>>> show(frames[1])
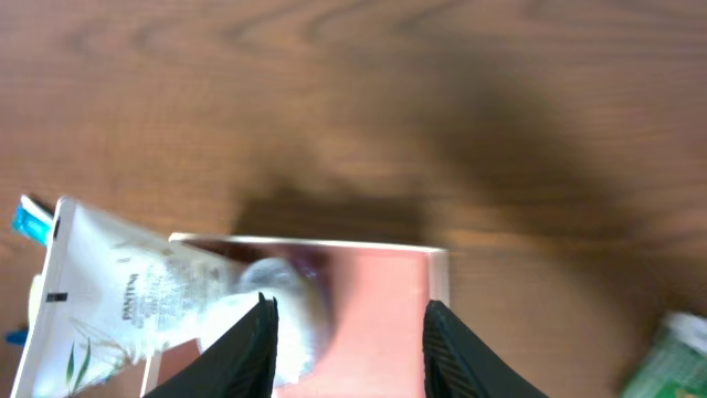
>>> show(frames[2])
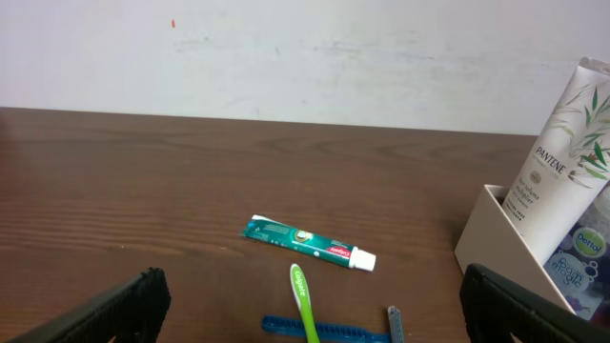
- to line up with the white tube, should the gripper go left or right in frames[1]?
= left
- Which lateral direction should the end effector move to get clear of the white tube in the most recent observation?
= left
